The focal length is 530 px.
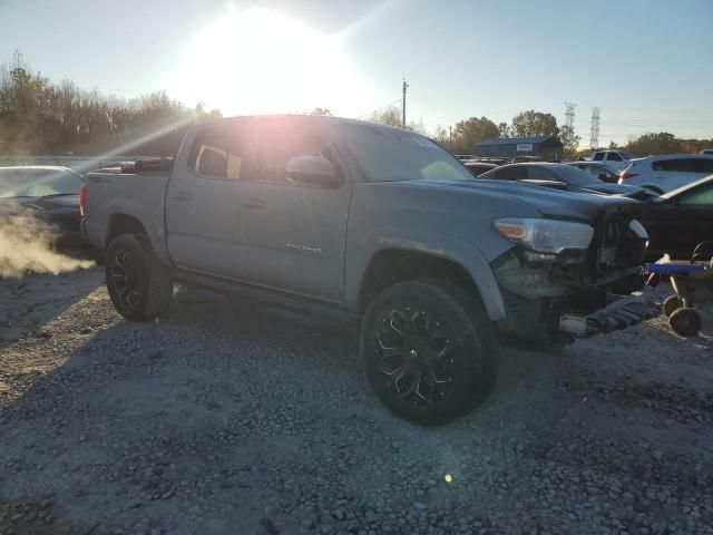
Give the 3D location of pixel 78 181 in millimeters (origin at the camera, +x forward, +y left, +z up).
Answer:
(9875, 5200, 1615)

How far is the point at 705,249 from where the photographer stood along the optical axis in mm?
6359

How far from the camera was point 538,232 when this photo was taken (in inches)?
114

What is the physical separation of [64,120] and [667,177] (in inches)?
1763

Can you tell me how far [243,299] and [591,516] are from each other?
10.2 ft

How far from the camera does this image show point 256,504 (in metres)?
2.56

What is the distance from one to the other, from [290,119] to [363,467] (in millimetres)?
2710

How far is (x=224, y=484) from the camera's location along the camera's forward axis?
2.71 meters

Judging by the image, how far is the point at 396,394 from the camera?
3.35 m

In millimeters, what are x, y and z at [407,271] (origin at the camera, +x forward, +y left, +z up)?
(3539, -340, -26)

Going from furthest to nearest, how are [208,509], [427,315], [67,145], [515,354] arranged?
[67,145] → [515,354] → [427,315] → [208,509]

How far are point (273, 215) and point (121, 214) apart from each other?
232cm

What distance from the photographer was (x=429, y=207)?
3256 mm

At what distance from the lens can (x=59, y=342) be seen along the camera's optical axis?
4863 millimetres

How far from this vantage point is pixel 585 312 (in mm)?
3064

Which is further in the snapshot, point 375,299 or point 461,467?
point 375,299

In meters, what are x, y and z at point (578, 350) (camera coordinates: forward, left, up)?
(4.70, -1.98, -0.74)

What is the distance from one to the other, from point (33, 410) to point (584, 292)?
360 cm

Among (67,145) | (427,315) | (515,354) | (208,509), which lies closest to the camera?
(208,509)

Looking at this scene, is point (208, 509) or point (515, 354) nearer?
point (208, 509)

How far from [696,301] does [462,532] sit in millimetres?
4205

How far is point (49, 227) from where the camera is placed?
8.56 metres

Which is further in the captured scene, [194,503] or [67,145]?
[67,145]
